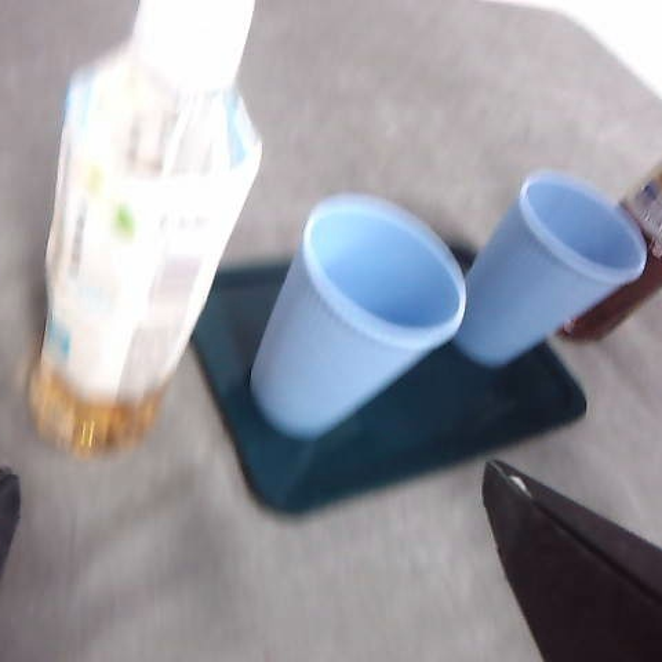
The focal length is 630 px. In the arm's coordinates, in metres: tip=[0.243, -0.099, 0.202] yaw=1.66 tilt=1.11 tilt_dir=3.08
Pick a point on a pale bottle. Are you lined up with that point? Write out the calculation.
Pale bottle: at (148, 235)
Where the gripper would land if it went straight down: below the picture
Gap right in the picture ≈ -0.027 m
Gap up in the picture ≈ 0.097 m
Picture right, in the arm's axes = (cos(yaw), sin(yaw)) = (cos(1.66), sin(1.66)) = (-0.089, 0.996)
Picture up, in the arm's axes = (-sin(yaw), cos(yaw)) = (-0.996, -0.089)
Move = gap right × picture right + gap up × picture up = -0.027 × (-0.089, 0.996) + 0.097 × (-0.996, -0.089) = (-0.094, -0.036) m
Target = tip + move = (0.243, -0.099) + (-0.094, -0.036) = (0.149, -0.135) m
Distance to move = √((-0.094)² + (-0.036)²) = 0.101 m
Lined up (within 0.02 m)? 0.101 ≥ 0.02, so no
